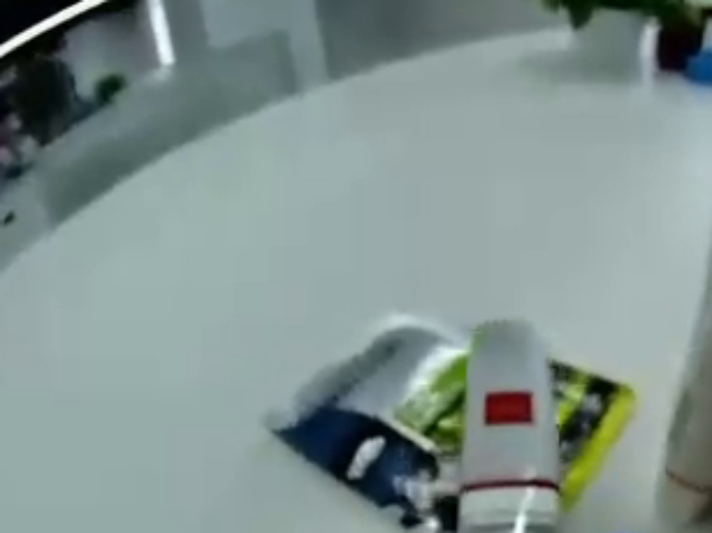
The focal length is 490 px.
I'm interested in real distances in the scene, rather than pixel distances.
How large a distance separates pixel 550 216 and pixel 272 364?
234 mm

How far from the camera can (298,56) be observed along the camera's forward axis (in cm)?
271.1

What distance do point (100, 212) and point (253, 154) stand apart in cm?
29.5

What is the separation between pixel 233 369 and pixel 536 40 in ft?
4.11

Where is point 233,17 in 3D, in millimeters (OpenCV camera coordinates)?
(-733, -1334, 2356)

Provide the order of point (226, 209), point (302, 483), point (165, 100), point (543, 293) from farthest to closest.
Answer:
1. point (165, 100)
2. point (226, 209)
3. point (543, 293)
4. point (302, 483)

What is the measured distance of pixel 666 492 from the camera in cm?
14.1

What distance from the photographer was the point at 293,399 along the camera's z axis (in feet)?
0.88

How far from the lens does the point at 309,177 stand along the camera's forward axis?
56.3 cm

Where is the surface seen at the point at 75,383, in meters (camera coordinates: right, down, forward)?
(-0.242, 0.080, 0.358)

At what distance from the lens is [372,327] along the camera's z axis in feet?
0.99

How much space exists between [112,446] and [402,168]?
0.38m

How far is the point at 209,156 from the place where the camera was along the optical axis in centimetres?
80.0

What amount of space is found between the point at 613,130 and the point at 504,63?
0.51 meters

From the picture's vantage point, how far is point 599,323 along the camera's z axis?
252 mm

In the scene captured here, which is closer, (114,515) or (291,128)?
(114,515)

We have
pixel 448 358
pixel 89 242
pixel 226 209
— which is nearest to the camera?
pixel 448 358

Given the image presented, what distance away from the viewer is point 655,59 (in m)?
0.84

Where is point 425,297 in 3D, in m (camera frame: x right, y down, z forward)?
(0.045, 0.020, 0.313)

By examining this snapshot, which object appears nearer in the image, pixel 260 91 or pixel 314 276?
pixel 314 276

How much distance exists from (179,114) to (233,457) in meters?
1.09

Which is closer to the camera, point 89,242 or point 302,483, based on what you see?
point 302,483

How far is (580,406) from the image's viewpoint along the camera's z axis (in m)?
0.21
